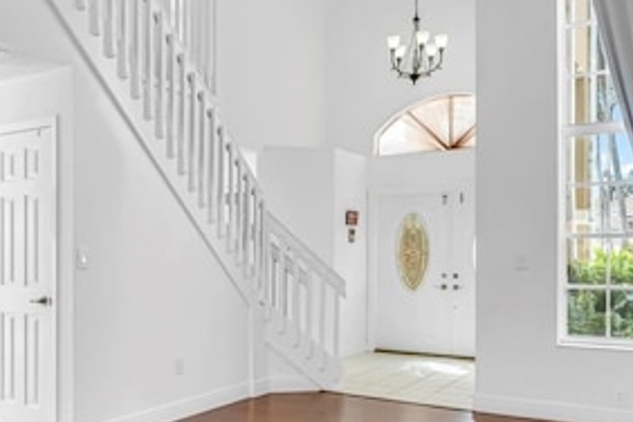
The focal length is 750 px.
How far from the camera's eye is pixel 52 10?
13.8 ft

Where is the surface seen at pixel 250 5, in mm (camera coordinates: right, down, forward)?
(-675, -1994, 7419)

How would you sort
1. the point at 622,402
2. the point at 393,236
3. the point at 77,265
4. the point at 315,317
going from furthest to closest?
the point at 393,236 → the point at 315,317 → the point at 622,402 → the point at 77,265

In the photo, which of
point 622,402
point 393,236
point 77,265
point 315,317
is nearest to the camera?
point 77,265

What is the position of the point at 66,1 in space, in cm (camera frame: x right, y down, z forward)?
(-147, -123, 428)

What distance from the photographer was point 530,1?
574 centimetres

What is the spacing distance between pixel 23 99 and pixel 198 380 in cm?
237

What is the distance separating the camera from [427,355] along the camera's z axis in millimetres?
8896

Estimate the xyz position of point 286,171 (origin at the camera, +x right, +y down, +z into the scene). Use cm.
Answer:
(-35, -41, 810)

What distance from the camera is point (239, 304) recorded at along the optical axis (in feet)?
19.5

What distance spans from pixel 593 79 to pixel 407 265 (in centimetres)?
391

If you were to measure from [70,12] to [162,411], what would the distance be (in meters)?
2.68

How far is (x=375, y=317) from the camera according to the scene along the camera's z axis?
926cm

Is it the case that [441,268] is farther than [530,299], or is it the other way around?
[441,268]

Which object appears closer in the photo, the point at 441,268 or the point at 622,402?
the point at 622,402

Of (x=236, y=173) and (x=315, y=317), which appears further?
(x=315, y=317)

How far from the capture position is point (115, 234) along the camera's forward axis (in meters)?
4.67

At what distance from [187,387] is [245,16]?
3.73 m

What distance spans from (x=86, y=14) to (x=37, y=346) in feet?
6.78

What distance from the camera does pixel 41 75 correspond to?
446 centimetres

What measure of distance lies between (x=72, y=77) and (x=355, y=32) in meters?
5.13

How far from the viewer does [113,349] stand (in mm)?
4614

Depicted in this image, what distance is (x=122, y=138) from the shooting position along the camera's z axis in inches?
187
